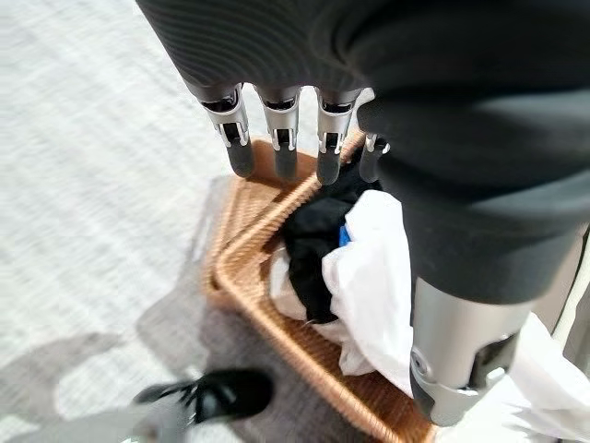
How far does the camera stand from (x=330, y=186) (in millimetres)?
403

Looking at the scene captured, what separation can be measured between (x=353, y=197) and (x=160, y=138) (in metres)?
0.409

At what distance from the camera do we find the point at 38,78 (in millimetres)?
550

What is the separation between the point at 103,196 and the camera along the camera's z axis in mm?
505

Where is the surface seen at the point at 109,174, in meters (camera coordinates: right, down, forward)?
(-0.344, -0.113, 0.520)

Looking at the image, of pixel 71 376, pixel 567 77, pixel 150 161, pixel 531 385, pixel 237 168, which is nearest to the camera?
pixel 567 77

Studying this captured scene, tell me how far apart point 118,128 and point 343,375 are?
0.585 meters

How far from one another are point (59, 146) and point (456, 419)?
0.680 m

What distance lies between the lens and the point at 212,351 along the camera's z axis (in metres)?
0.462

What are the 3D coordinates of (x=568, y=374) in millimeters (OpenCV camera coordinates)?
(254, 130, 271)

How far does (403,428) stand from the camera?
0.300 metres

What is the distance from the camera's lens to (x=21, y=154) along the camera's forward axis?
497 mm

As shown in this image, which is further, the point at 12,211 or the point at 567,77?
the point at 12,211

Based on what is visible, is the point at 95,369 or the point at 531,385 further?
the point at 95,369

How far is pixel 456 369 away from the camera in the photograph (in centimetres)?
7.6

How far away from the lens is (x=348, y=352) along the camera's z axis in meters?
0.342

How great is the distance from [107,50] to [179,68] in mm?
720

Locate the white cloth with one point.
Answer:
(372,278)
